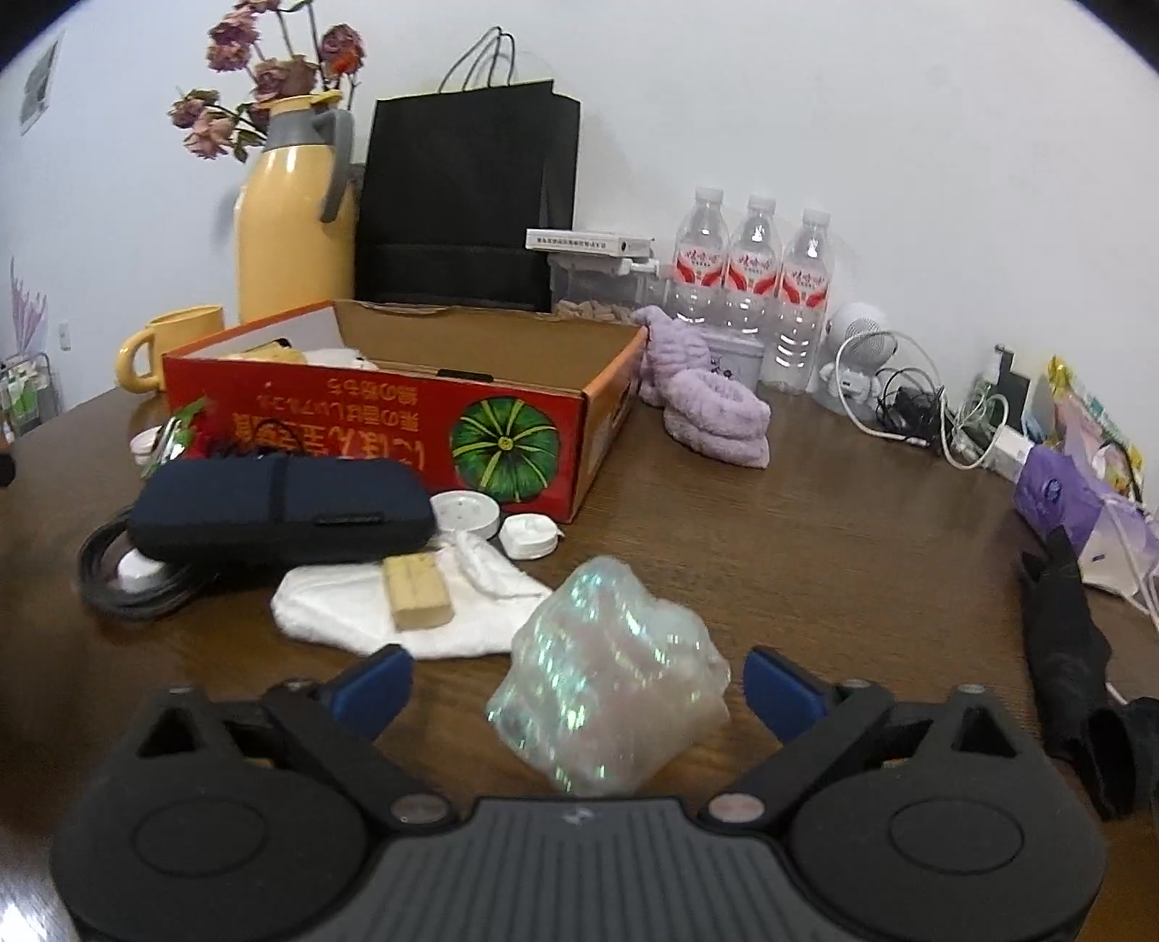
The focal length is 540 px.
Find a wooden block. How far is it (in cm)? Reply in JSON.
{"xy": [417, 591], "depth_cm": 19.5}
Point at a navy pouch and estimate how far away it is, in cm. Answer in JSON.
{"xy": [283, 510], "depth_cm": 19.5}
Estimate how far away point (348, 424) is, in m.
0.282
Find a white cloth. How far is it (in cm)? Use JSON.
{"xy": [341, 617], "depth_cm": 18.7}
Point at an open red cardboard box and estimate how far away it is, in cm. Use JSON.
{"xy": [363, 427], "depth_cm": 28.1}
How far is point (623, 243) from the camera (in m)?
0.475
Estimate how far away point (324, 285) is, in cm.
48.6
